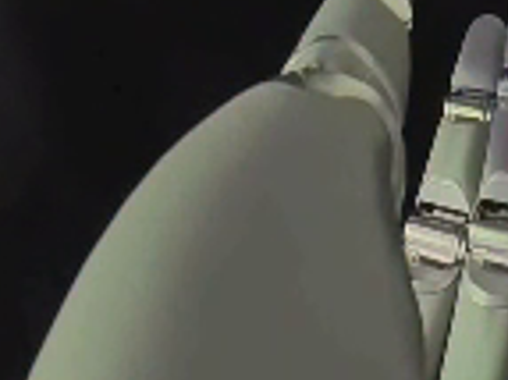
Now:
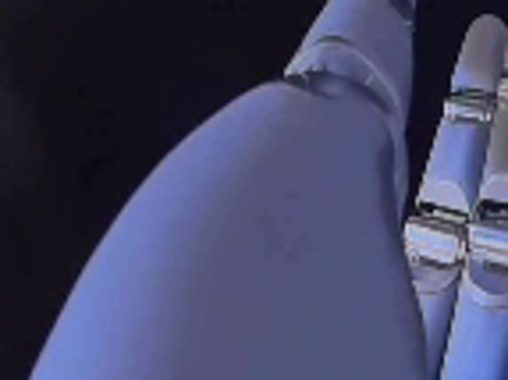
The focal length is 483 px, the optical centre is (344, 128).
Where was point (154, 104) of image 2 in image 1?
[165, 61]
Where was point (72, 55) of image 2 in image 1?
[84, 13]
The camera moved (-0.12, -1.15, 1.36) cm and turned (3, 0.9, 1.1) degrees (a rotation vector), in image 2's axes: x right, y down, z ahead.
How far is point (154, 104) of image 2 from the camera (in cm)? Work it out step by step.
In image 1: (165, 61)
Lens distortion: too large to triangulate
Depth ≈ 69.6 cm
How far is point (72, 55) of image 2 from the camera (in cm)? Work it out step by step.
In image 1: (84, 13)
Lens distortion: too large to triangulate
Depth ≈ 75.5 cm
